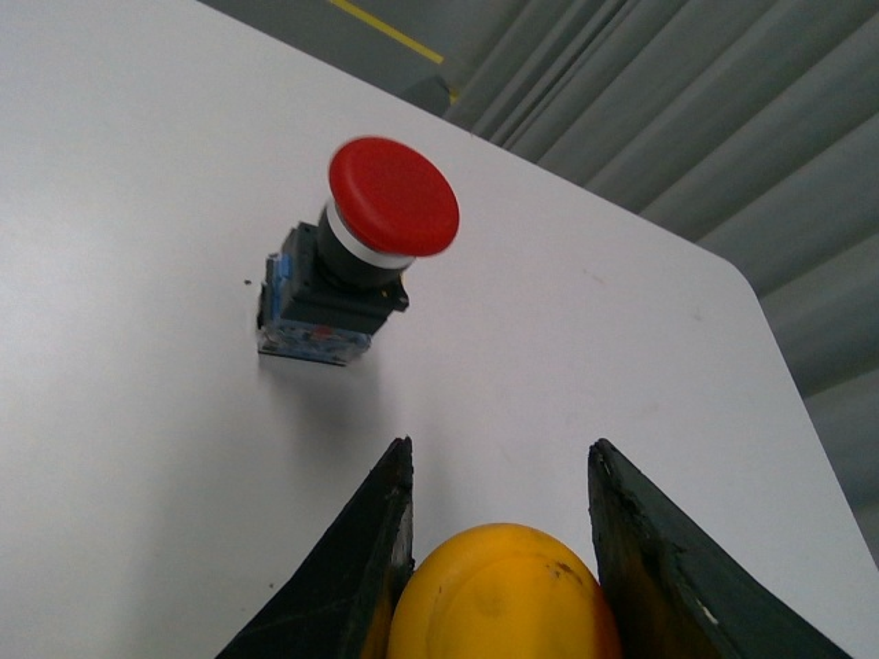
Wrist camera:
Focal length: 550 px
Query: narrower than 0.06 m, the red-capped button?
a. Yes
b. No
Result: a. Yes
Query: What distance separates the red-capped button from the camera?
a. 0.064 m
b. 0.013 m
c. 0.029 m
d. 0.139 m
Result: d. 0.139 m
